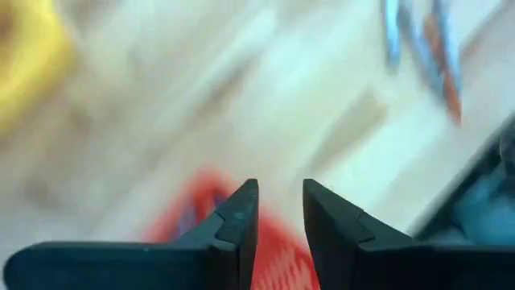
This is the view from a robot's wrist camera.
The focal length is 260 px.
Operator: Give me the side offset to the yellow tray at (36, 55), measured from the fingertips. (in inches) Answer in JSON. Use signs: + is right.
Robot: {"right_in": -6.3}
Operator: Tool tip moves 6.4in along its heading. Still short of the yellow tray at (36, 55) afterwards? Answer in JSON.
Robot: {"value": false}
